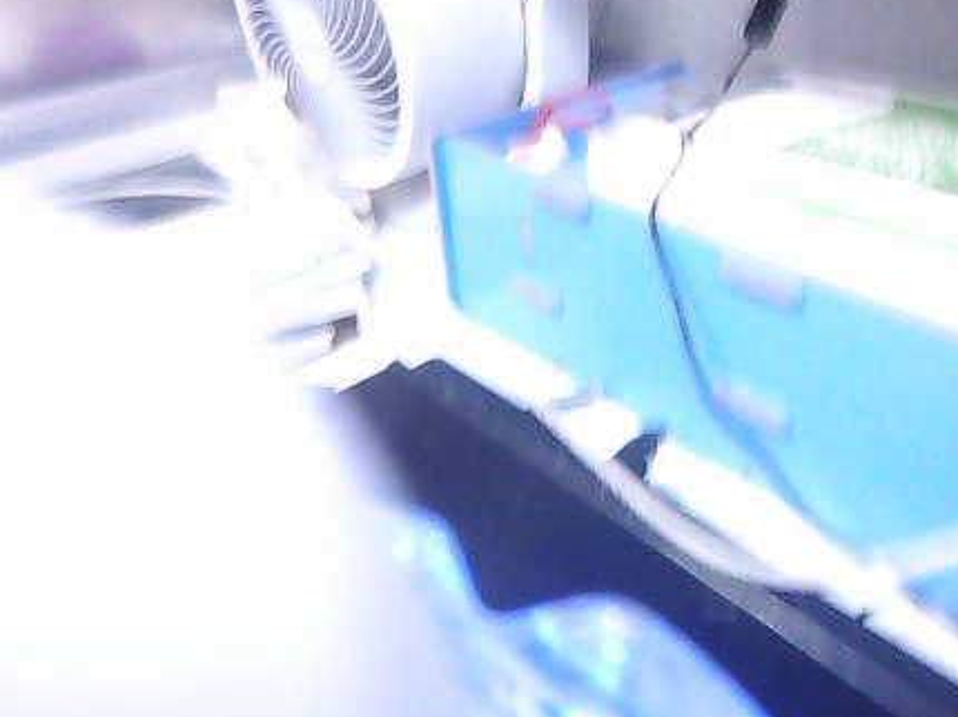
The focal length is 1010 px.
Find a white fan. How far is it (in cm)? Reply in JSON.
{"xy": [406, 25], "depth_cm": 61.1}
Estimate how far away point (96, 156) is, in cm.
77.8
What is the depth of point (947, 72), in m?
0.509
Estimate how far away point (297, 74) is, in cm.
72.2
